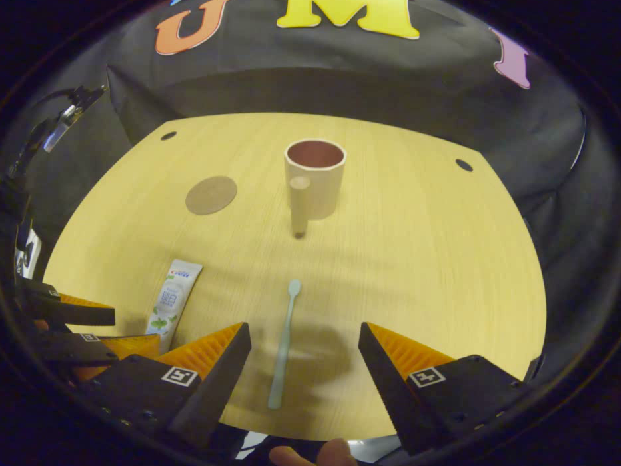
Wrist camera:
how far is it the surface at <231, 95> to the surface at <379, 203>
=> 23.0 inches
distance camera the surface at <174, 227>
=> 11.8 inches
What margin of depth does the surface at <231, 95> have over the surface at <137, 251>?
=> 9.3 inches
Out of the surface at <379, 203> and the surface at <372, 89>, which one is the farther away?
=> The surface at <372, 89>
does the surface at <318, 88> sit further than 35 inches away from the lens
Return a boolean.
=> False
What depth does the camera see the surface at <308, 363> at?
=> 7.7 inches
Now find how far the surface at <318, 88> is from the surface at <308, 363>.
=> 26.7 inches
